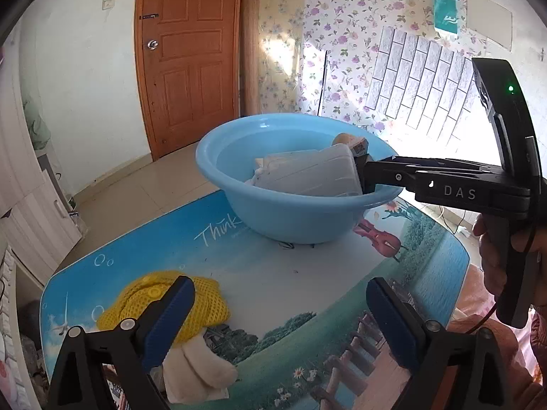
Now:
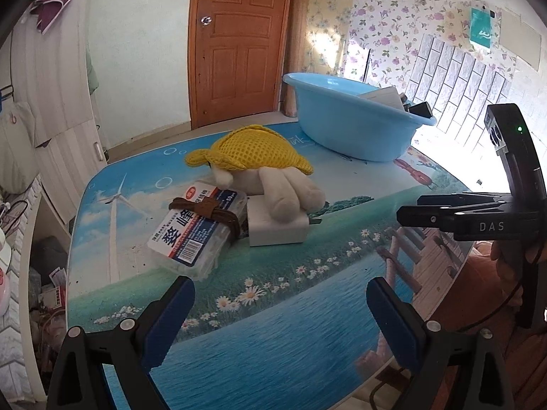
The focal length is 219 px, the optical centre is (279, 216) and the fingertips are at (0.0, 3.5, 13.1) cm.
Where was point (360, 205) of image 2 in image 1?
[297, 330]
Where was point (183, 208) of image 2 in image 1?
[113, 380]
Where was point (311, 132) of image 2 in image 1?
[242, 217]
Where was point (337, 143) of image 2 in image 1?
[273, 233]
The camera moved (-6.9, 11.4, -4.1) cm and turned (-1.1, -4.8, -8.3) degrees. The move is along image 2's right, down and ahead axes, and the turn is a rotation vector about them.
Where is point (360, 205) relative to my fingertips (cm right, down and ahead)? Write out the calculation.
Match in image 1: (297, 330)
Lens distortion: too large to triangulate
Estimated depth ≈ 22.0 cm
Right of the camera ≈ 8.6 cm
Down from the camera ≈ -1.2 cm
Offset = (right, down, depth) - fingertips = (8.6, -1.2, 22.0) - (0.0, 3.5, 13.1) = (8.6, -4.7, 8.9) cm
Between the fingers? no
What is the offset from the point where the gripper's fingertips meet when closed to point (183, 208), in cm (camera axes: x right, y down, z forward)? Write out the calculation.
Match in image 1: (113, 380)
Lens distortion: too large to triangulate
Estimated depth ≈ 15.0 cm
Right of the camera ≈ -7.1 cm
Down from the camera ≈ -0.6 cm
Offset = (right, down, depth) - fingertips = (-7.1, -0.6, 15.0) - (0.0, 3.5, 13.1) = (-7.1, -4.1, 1.9) cm
Between the fingers? no
